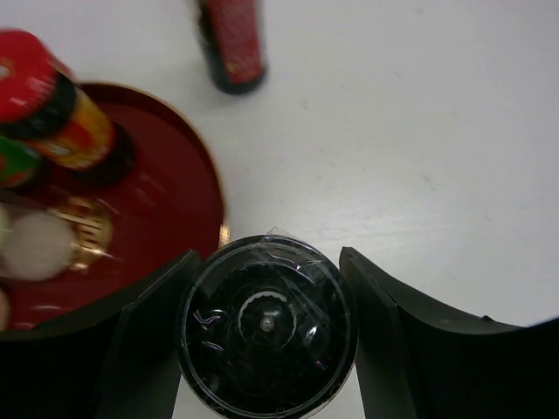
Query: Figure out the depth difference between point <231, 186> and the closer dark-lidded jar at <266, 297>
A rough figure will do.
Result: By about 0.22 m.
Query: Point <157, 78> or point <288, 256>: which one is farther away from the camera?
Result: Farther: point <157, 78>
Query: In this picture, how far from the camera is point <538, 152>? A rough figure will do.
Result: I'd estimate 0.34 m.
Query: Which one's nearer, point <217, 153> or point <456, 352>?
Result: Point <456, 352>, by the look of it.
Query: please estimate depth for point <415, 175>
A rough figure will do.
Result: I'd estimate 0.34 m.
